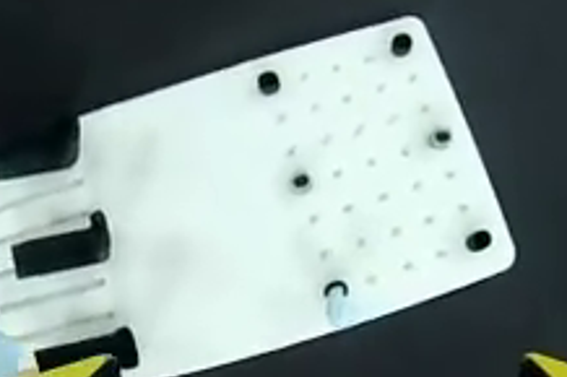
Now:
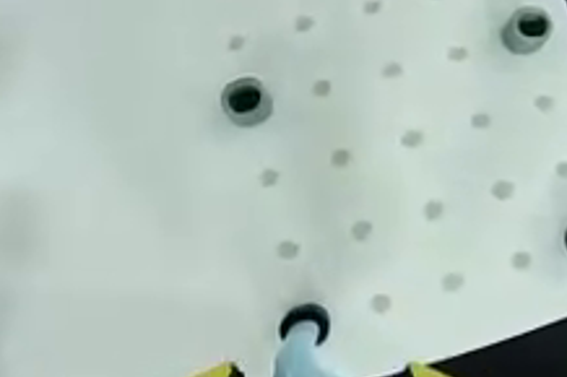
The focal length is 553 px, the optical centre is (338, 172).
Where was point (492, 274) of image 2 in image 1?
[426, 261]
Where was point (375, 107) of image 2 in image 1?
[364, 182]
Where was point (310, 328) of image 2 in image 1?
[339, 291]
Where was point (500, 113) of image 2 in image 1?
[427, 181]
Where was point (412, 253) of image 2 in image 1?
[386, 253]
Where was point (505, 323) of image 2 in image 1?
[436, 287]
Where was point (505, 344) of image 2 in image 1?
[440, 299]
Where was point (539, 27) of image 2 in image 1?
[446, 136]
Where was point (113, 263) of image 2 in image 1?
[231, 268]
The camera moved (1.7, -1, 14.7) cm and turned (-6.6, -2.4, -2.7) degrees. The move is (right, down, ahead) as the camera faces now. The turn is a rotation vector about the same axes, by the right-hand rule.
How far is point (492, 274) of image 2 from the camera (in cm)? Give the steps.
In image 1: (426, 261)
Lens distortion: too large to triangulate
Estimated depth ≈ 14.2 cm
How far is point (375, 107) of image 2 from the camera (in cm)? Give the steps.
In image 1: (364, 182)
Lens distortion: small
Without the rotation = (364, 182) rotated by (6.6, 2.4, 2.7) degrees = (388, 120)
Parallax in x = 388 - 375 = 13 px
Pixels from centre = 388 - 338 = 50 px
Depth = (focal length · move right - pixels from centre · move ahead) / parallax = (553 · 1.7 - 50 · 14.7) / 13 = (940.1 - 735) / 13 = 205.1 / 13 = 15.8 cm
